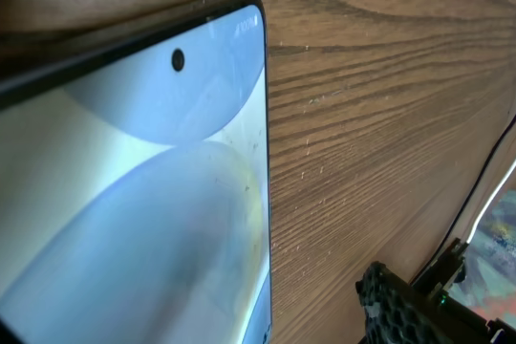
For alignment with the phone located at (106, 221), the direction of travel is left.
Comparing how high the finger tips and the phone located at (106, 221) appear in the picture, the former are lower.
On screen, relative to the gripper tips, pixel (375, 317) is lower.
